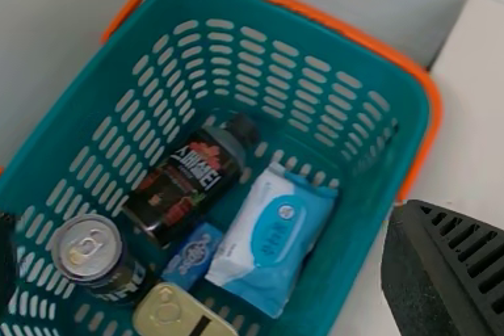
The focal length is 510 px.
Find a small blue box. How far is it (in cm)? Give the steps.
Position in the image: (193, 255)
Edges: (181, 247), (207, 267)
Size in pixels = sqrt((207 - 181)**2 + (267 - 247)**2) = 33 px
Actual size ~ 3.4 cm
Depth = focal length * actual size / size in pixels = 510 * 3.4 / 33 = 52.5 cm
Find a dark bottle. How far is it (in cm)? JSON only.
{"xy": [189, 179], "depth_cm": 51.3}
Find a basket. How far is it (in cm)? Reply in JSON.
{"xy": [421, 113], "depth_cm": 39.8}
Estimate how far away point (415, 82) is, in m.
0.415
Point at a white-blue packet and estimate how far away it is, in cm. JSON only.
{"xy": [274, 238], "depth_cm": 50.7}
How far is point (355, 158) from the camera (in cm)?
54.2
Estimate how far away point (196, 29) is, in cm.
50.0
